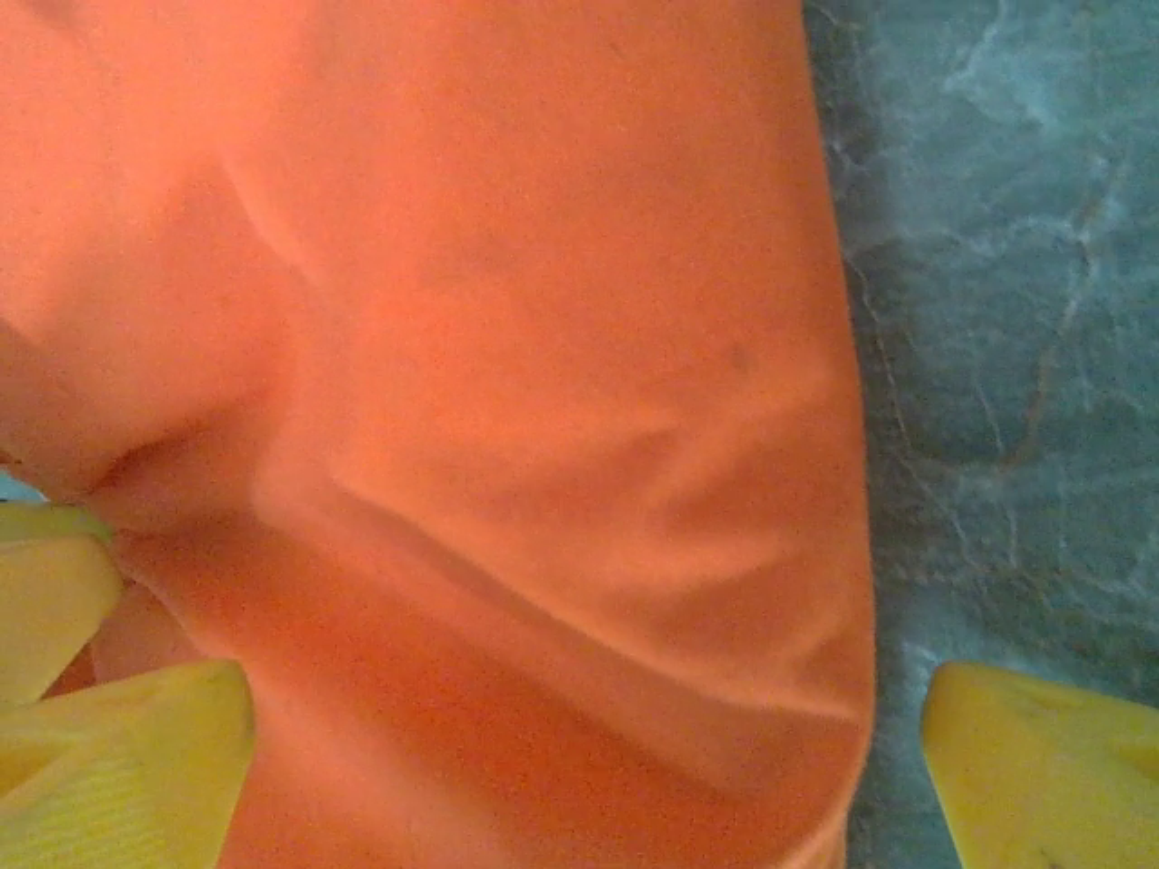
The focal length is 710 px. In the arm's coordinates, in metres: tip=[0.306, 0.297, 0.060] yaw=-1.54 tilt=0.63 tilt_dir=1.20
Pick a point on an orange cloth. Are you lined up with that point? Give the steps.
Orange cloth: at (544, 399)
Going straight down, the gripper lands at: (686, 609)
Offset right in the image ≈ -0.027 m
Offset up in the image ≈ 0.033 m
Image right, in the arm's axes = (cos(yaw), sin(yaw)) = (cos(-1.54), sin(-1.54)) = (0.031, -1.000)
Image up, in the arm's axes = (-sin(yaw), cos(yaw)) = (1.000, 0.031)
Move = offset right * image right + offset up * image up = -0.027 * (0.031, -1.000) + 0.033 * (1.000, 0.031) = (0.032, 0.028) m
Goal = tip + move = (0.306, 0.297) + (0.032, 0.028) = (0.338, 0.325) m
Distance to move = sqrt(0.032^2 + 0.028^2) = 0.043 m
Lined up (within 0.02 m)? 0.043 >= 0.02, so no
